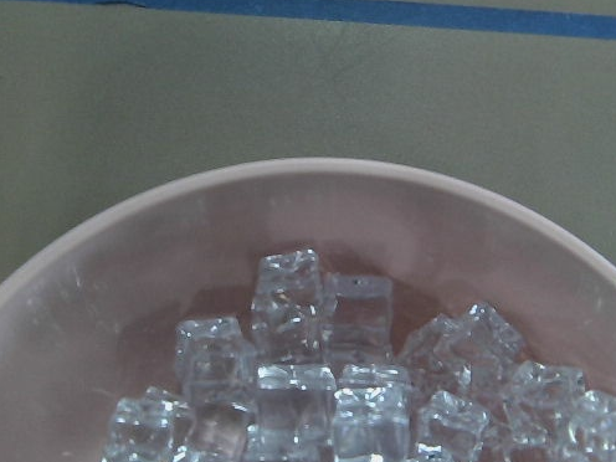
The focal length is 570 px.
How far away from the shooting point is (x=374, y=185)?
13.6 cm

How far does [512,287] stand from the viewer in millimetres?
160

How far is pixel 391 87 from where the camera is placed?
237 millimetres

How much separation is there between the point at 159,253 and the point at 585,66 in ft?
0.64

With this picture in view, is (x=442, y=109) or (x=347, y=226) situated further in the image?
(x=442, y=109)

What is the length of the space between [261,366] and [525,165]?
135 mm

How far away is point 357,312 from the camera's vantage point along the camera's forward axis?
0.627 feet

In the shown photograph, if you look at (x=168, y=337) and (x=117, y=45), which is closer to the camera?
(x=168, y=337)

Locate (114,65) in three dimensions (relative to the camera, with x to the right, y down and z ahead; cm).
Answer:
(-7.8, -6.7, 23.6)

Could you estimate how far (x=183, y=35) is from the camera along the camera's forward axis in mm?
238

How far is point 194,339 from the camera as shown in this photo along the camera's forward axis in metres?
0.20

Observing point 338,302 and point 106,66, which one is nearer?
point 338,302

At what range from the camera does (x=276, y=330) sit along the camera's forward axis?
18.8cm

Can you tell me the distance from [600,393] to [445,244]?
60 millimetres

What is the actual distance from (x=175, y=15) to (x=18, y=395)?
0.527 ft

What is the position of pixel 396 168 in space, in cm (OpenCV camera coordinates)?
(2.1, -1.4, 13.3)

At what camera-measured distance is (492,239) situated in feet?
0.47

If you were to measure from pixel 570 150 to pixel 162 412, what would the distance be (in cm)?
18.7

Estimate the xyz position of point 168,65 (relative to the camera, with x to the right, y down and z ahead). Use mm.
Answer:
(-57, -67, 237)

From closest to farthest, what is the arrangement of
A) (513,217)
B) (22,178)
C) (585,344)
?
(513,217), (585,344), (22,178)

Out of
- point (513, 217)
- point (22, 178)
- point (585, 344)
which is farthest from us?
point (22, 178)

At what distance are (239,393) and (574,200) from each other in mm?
154

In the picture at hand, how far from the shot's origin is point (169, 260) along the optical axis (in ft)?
0.51
